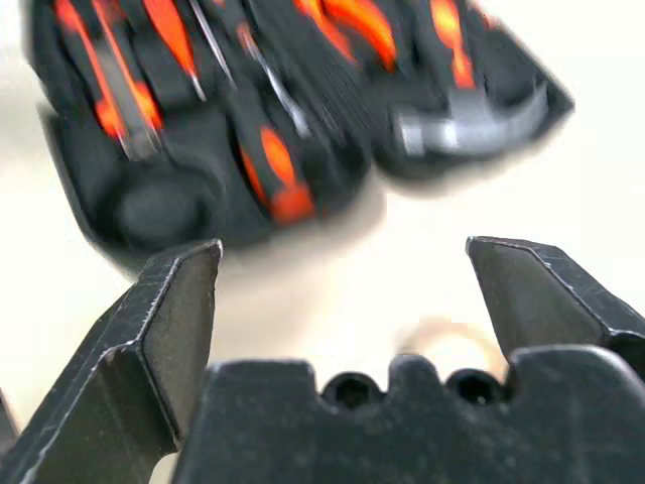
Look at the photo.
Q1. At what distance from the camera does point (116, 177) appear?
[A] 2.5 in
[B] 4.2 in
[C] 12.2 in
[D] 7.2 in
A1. D

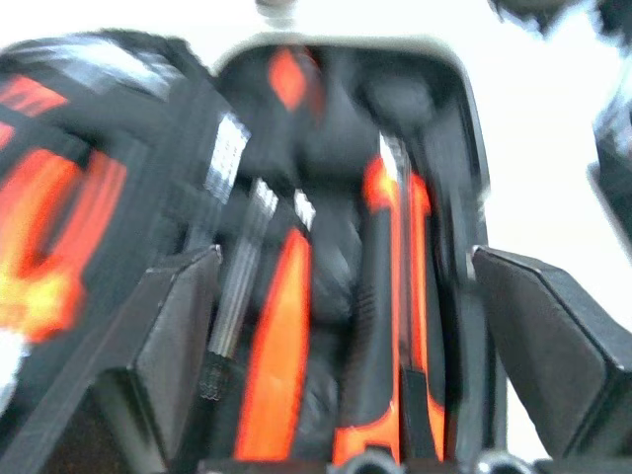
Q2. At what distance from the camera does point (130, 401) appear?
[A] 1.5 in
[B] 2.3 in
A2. B

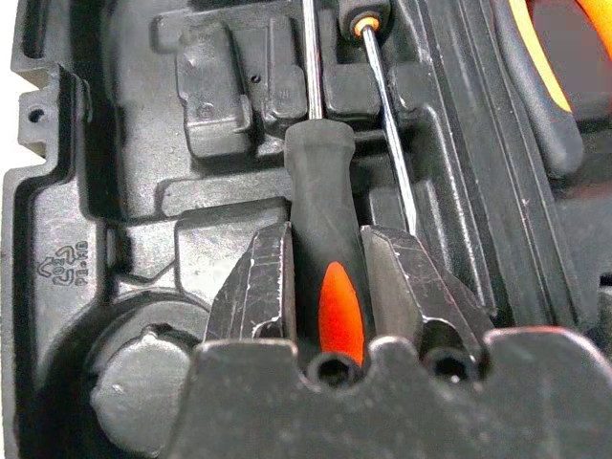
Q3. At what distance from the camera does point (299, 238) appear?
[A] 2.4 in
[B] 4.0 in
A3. B

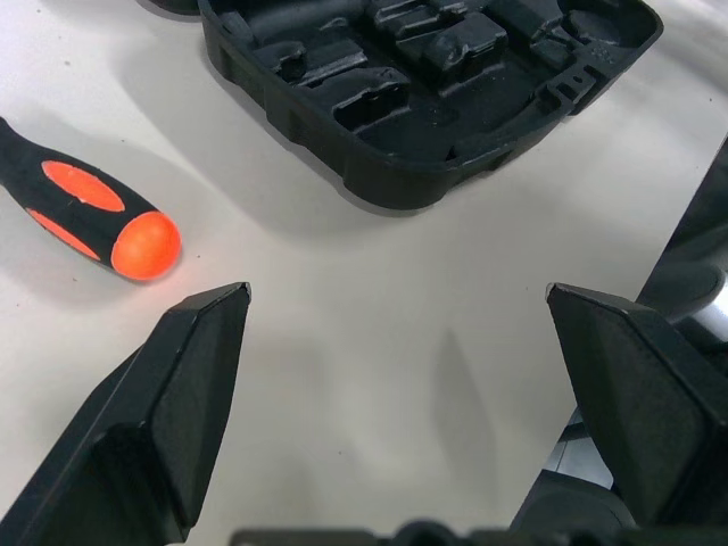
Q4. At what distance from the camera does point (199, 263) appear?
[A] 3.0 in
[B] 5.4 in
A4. B

